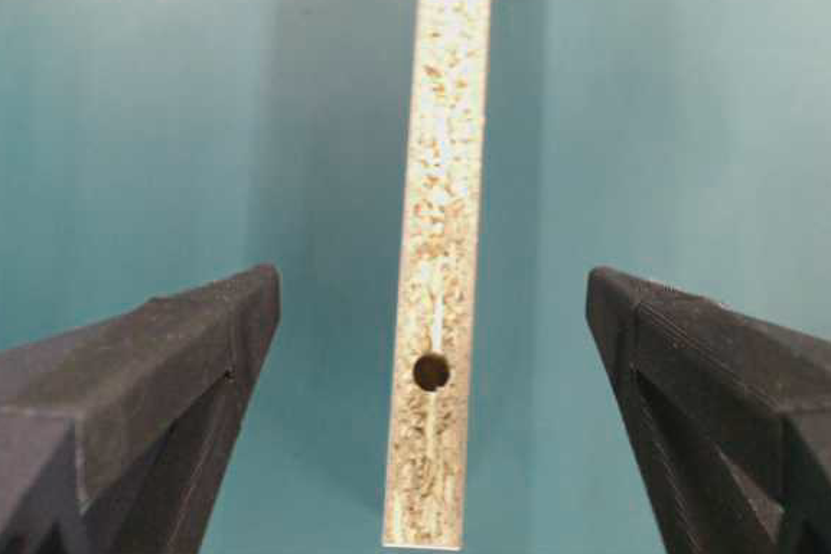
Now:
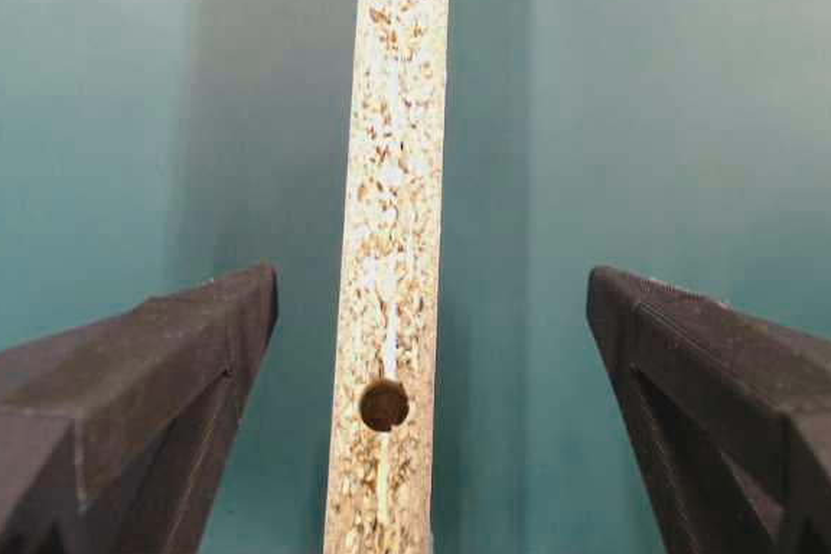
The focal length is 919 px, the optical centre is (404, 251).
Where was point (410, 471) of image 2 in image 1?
[451, 420]
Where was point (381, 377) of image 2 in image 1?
[430, 350]
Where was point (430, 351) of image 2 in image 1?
[467, 332]
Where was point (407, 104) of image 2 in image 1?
[452, 142]
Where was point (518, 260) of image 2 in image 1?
[530, 256]
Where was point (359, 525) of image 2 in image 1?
[413, 460]
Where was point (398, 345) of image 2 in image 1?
[443, 327]
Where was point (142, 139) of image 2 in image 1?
[224, 149]
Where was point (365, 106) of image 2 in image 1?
[420, 142]
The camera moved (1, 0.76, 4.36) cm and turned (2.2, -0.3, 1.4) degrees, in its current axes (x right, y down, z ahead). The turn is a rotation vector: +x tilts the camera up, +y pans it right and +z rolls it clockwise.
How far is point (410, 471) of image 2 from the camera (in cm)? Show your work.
Match in image 1: (451, 420)
Lens distortion: small
Corrected for the turn = (451, 420) rotated by (-2.2, 0.3, -1.4) degrees = (461, 456)
Disparity in x = 461 - 410 = 51 px
Pixels from centre = 461 - 404 = 57 px
Depth = (focal length * move right - pixels from centre * move ahead) / disparity = (919 * 1 - 57 * 4.36) / 51 = (919 - 248.52) / 51 = 670.48 / 51 = 13.1 cm
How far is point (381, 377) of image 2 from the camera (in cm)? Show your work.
Match in image 1: (430, 350)
Lens distortion: small
Corrected for the turn = (430, 350) rotated by (-2.2, 0.3, -1.4) degrees = (438, 385)
Disparity in x = 438 - 381 = 57 px
Pixels from centre = 438 - 404 = 34 px
Depth = (focal length * move right - pixels from centre * move ahead) / disparity = (919 * 1 - 34 * 4.36) / 57 = (919 - 148.24) / 57 = 770.76 / 57 = 13.5 cm
